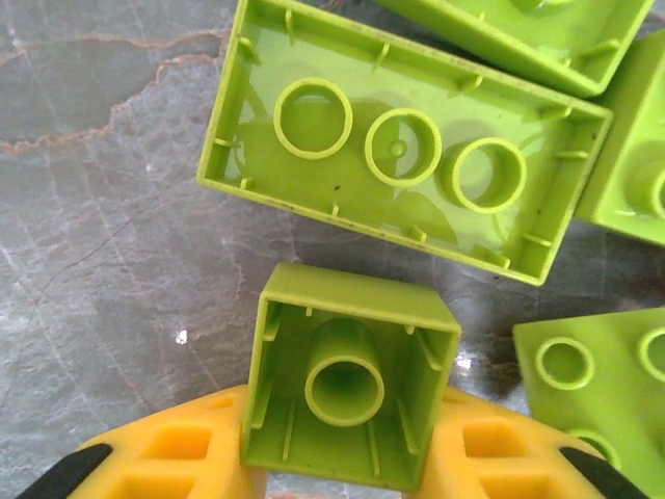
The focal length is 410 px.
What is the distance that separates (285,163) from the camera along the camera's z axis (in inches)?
2.90

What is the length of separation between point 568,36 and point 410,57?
2.8cm

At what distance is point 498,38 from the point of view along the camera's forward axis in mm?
64

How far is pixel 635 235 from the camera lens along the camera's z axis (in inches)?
2.64

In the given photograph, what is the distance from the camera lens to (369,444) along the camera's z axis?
7.5 centimetres

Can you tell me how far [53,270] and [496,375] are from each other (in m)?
0.10

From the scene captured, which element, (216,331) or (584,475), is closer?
(584,475)

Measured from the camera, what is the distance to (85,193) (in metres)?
0.08

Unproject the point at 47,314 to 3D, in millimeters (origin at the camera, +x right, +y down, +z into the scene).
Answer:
(-60, 14, 86)

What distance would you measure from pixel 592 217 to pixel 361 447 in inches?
2.23

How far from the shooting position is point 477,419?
0.07 meters

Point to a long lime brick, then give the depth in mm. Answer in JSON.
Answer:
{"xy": [405, 151], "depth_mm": 75}

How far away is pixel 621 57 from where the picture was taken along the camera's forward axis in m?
0.07

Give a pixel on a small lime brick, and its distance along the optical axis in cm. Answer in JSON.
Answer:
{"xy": [348, 379], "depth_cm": 7.7}

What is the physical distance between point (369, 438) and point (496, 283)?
41mm

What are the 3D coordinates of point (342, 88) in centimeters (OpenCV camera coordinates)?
(0.3, -2.8, 7.1)

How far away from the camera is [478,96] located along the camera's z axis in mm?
70
